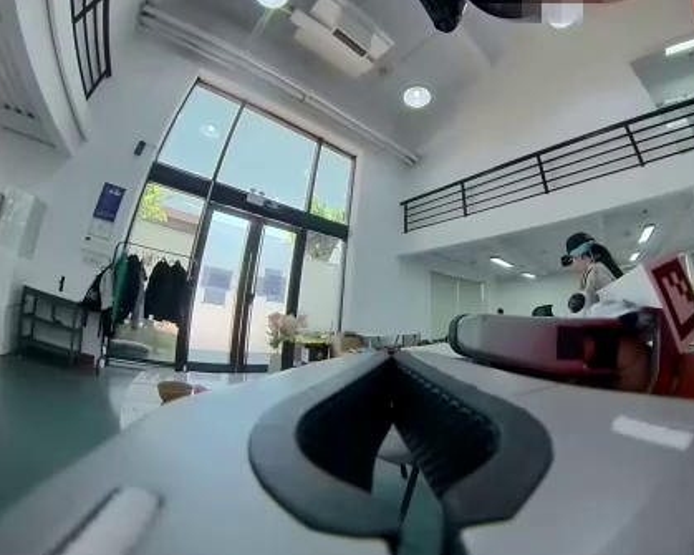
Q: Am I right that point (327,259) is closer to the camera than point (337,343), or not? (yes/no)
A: No
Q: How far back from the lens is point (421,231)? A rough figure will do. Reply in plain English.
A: Relative to the camera, point (421,231) sits at a depth of 4.9 metres.
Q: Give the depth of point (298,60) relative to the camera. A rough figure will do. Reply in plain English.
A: The depth of point (298,60) is 3.9 metres.
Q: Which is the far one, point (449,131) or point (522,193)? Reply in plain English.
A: For point (449,131) versus point (522,193), the deeper object is point (449,131).
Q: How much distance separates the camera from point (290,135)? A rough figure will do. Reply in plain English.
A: The scene depth at point (290,135) is 4.4 metres.
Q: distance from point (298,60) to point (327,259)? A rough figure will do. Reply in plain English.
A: Straight-line distance, point (298,60) to point (327,259): 4.0 metres.
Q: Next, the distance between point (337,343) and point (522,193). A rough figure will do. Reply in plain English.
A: Measured in 3D, the distance from point (337,343) to point (522,193) is 3.9 metres.
